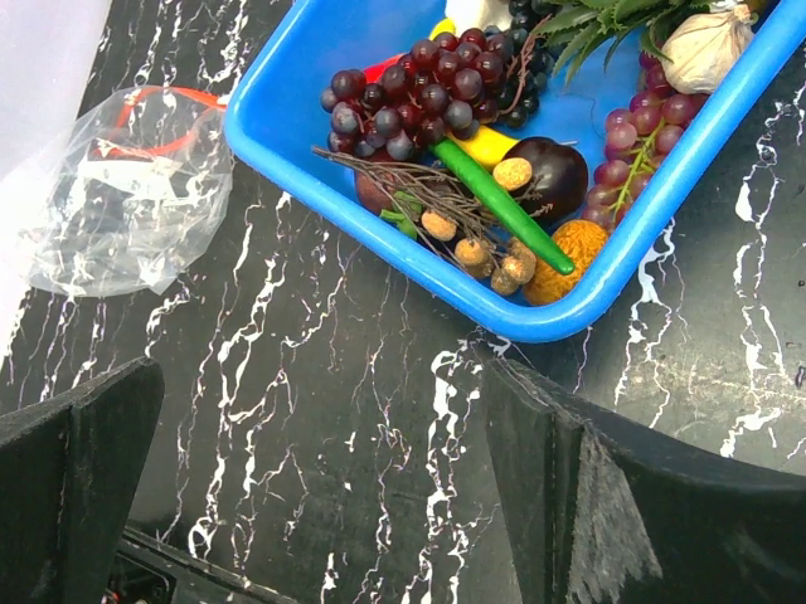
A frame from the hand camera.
Compared with the fingertips, the garlic bulb seen at (707, 44) sits off to the side by 8.5 inches to the right.
Measured against the claw, the eggplant seen at (562, 173) lies right.
The blue bin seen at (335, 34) lies roughly 14.3 inches from the fingertips.
Ignoring sideways offset, the eggplant seen at (562, 173) is ahead of the fingertips along the approach axis by 8.2 inches.
The remaining forward travel before the fingers are even with the garlic bulb seen at (707, 44) is 9.0 inches.
